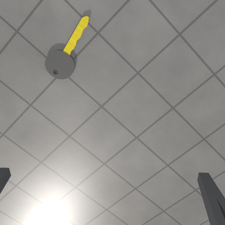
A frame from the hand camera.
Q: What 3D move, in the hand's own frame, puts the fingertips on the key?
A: Left 4.3 centimetres, up 1.6 centimetres, forward 11.2 centimetres
